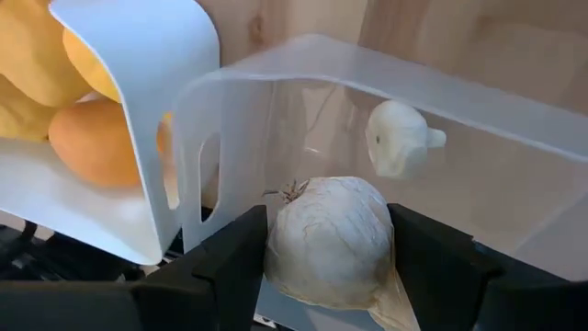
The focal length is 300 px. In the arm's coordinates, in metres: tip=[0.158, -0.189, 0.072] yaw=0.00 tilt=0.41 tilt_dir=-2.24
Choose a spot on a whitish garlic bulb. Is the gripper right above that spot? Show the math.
Whitish garlic bulb: at (331, 241)
Where the gripper would land: (323, 220)
Error right in the image ≈ 0.005 m
Error up in the image ≈ 0.013 m, ignoring height (the point only appears below the landing spot because of the viewpoint)
Image right, in the arm's axes = (cos(yaw), sin(yaw)) = (cos(0.00), sin(0.00)) = (1.000, 0.000)
Image up, in the arm's axes = (-sin(yaw), cos(yaw)) = (0.000, 1.000)
Move = error right × image right + error up × image up = 0.005 × (1.000, 0.000) + 0.013 × (0.000, 1.000) = (0.005, 0.013) m
New position = tip + move = (0.158, -0.189) + (0.005, 0.013) = (0.163, -0.176) m
Length of the move = √(0.005² + 0.013²) = 0.014 m
Lined up (within 0.02 m)? 0.014 < 0.02, so yes
